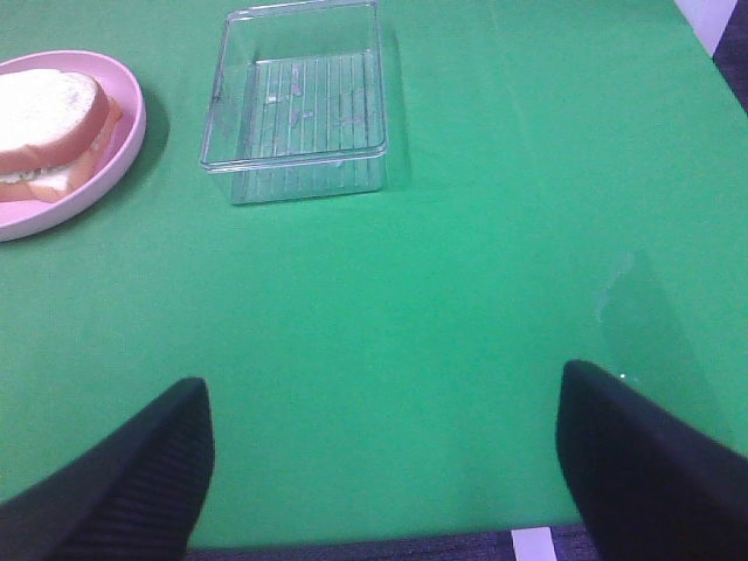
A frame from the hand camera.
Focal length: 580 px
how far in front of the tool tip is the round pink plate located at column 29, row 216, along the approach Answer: approximately 28.2 cm
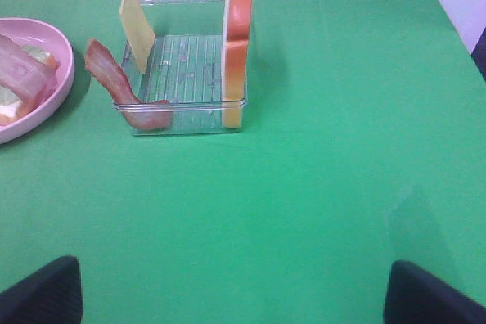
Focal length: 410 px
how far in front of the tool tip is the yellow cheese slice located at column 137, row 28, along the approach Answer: approximately 39.6 cm
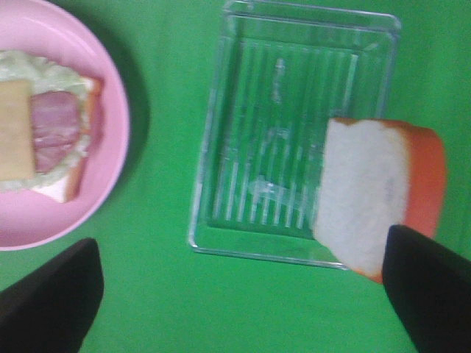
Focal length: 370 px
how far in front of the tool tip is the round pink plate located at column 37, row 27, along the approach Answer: approximately 22.6 cm
